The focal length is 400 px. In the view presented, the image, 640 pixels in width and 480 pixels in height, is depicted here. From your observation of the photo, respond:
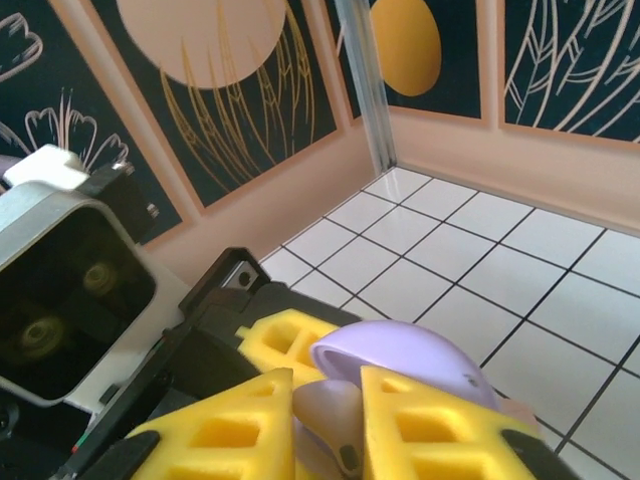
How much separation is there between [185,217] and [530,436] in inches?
26.36

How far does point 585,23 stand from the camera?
1.518ft

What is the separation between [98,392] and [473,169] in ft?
2.331

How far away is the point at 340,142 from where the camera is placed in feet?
2.665

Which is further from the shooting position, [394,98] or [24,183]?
[394,98]

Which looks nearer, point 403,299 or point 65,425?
point 65,425

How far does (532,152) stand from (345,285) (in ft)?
1.165

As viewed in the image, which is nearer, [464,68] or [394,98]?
[464,68]

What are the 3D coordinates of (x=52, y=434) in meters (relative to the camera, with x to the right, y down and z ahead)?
(-0.134, 0.097, 0.196)

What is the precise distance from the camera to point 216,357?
13.3cm

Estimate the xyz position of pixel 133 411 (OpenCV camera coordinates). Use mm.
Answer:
(-60, 55, 125)

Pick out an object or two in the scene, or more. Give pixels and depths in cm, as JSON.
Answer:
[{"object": "domed lilac lid", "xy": [401, 361], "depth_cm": 8.9}]

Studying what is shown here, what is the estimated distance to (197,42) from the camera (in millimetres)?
593

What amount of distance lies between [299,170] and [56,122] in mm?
401

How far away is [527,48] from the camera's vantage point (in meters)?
0.529

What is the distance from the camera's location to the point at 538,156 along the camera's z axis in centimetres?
60.3

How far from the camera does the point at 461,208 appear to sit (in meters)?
0.664

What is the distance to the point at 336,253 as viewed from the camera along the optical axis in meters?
0.667
